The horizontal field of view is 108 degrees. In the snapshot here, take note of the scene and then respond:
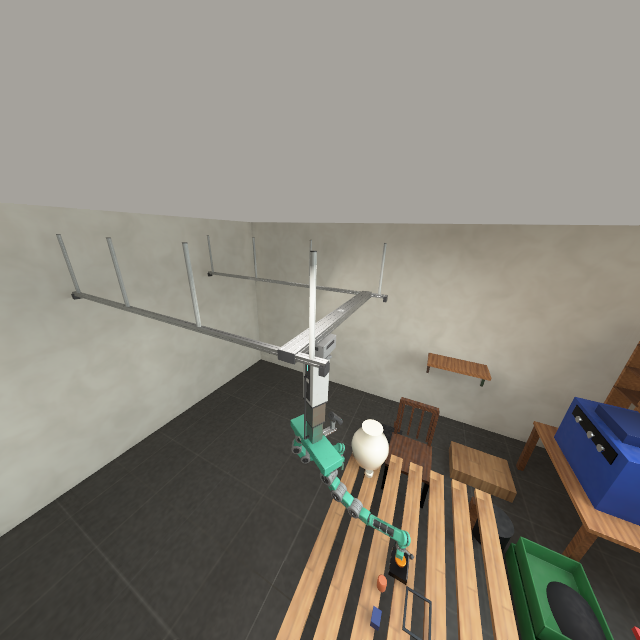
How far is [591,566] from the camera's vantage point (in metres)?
2.35

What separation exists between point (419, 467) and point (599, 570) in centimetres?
196.5

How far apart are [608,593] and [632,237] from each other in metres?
3.65

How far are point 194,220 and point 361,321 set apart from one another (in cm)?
335.1

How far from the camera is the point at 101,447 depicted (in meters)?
3.12

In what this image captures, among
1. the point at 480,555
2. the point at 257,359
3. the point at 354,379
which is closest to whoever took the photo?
the point at 480,555

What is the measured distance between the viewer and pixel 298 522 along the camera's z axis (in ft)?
8.64

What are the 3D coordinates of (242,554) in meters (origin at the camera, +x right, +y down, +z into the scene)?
(-0.799, 2.418, 2.360)

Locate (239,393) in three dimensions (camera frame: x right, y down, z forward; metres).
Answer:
(-1.652, 1.509, 4.699)

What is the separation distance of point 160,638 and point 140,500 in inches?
53.37

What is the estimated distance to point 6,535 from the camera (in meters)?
2.45

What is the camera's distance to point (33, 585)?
211.7 centimetres

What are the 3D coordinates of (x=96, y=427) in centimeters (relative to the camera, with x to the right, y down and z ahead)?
(-296.2, 142.5, 303.3)

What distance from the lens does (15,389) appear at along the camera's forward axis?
235.1 cm

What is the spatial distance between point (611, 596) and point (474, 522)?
1.31m

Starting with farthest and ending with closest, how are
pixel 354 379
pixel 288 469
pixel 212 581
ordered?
pixel 354 379
pixel 288 469
pixel 212 581

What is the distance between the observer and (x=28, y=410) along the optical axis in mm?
2458

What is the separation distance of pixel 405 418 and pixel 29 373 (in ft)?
16.75

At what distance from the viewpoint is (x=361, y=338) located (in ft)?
14.80

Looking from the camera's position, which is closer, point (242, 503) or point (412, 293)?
point (242, 503)

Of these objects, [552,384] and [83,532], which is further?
[552,384]

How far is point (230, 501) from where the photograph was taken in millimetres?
2819
